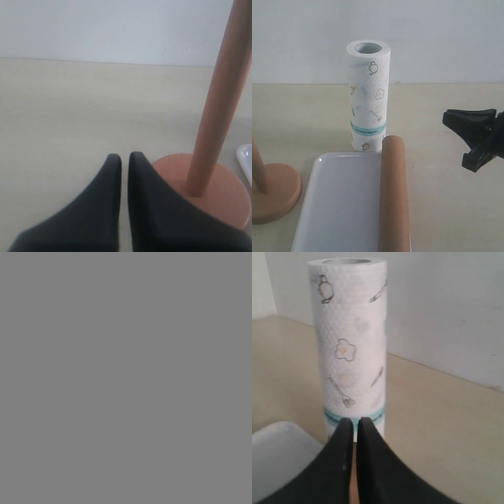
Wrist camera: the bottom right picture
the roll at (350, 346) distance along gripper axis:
14 cm
